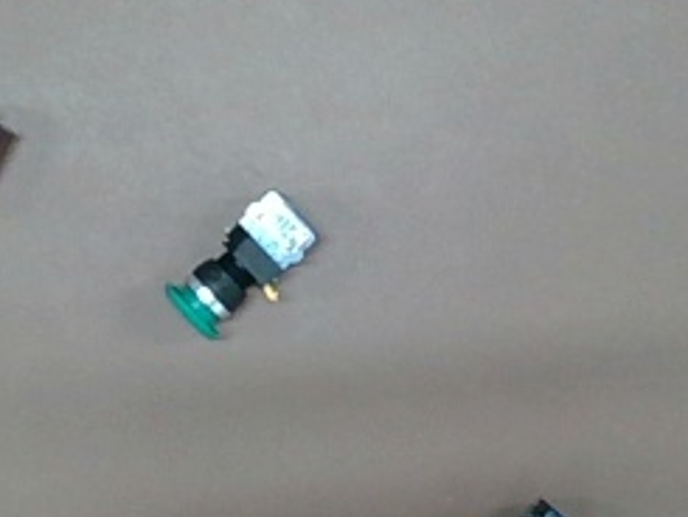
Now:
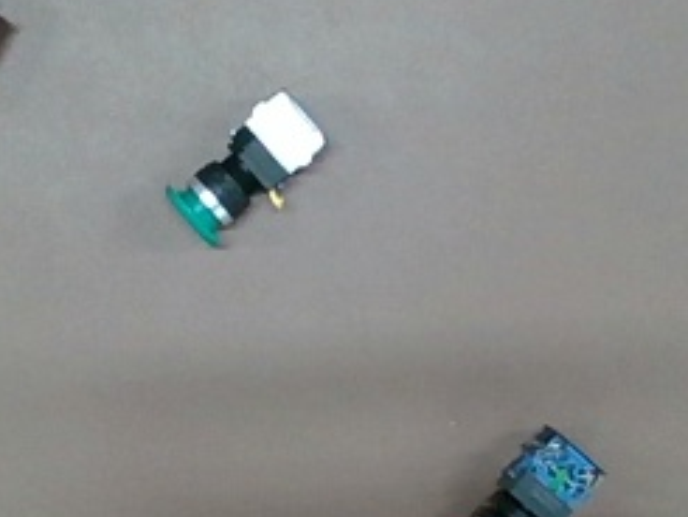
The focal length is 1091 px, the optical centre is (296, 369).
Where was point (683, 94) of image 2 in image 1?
[660, 177]
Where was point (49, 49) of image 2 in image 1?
[50, 156]
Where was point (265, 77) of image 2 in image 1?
[258, 175]
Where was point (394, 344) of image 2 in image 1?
[390, 425]
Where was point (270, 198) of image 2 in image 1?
[265, 291]
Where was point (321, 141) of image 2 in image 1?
[312, 236]
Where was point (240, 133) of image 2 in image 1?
[234, 231]
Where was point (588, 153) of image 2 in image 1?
[570, 236]
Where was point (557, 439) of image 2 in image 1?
[551, 514]
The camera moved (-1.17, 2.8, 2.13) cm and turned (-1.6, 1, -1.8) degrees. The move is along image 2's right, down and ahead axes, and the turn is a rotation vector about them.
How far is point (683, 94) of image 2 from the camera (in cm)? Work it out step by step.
Match in image 1: (660, 177)
Lens distortion: small
Without the rotation = (660, 177) rotated by (1.6, -1, 1.8) degrees = (647, 158)
Parallax in y = 158 − 94 = 64 px
Pixels from centre = 158 − 369 = -211 px
Depth = (focal length × move down − pixels from centre × move ahead) / parallax = (1091 × 2.8 − (-211) × 2.13) / 64 = (3054.8 − (-449.43)) / 64 = 3504.23 / 64 = 54.8 cm
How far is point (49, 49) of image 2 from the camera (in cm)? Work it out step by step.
Match in image 1: (50, 156)
Lens distortion: small
Without the rotation = (50, 156) rotated by (1.6, -1, 1.8) degrees = (36, 115)
Parallax in y = 115 − 49 = 66 px
Pixels from centre = 115 − 369 = -254 px
Depth = (focal length × move down − pixels from centre × move ahead) / parallax = (1091 × 2.8 − (-254) × 2.13) / 66 = (3054.8 − (-541.02)) / 66 = 3595.82 / 66 = 54.5 cm
